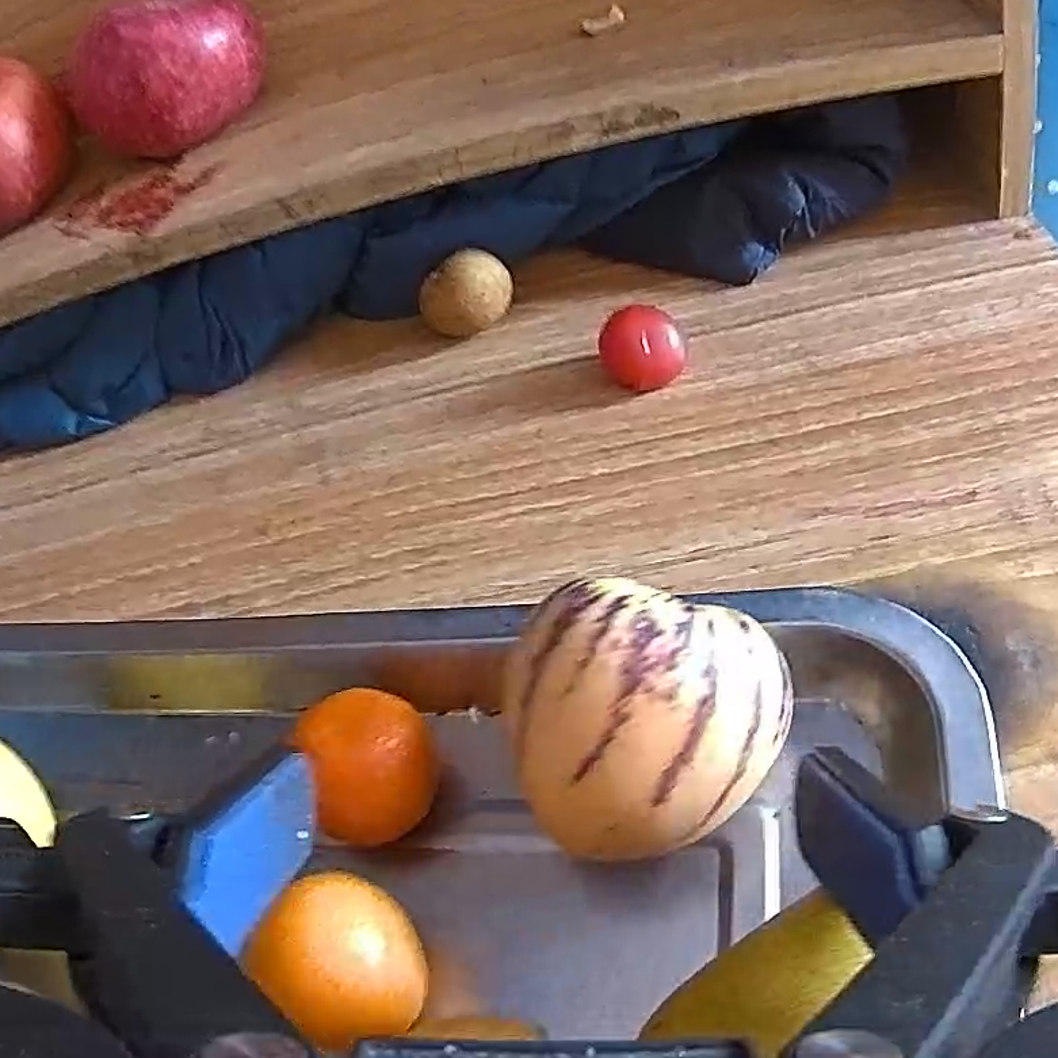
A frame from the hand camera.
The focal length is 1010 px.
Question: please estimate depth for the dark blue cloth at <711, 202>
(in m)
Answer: 0.306 m.

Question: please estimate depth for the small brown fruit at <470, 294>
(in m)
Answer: 0.310 m.

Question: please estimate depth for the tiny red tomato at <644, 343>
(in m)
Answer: 0.280 m.

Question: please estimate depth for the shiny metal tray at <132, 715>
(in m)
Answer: 0.249 m.

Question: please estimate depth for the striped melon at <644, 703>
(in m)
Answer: 0.170 m.

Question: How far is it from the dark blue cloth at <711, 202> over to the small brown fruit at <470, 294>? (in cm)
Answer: 8.2 cm.

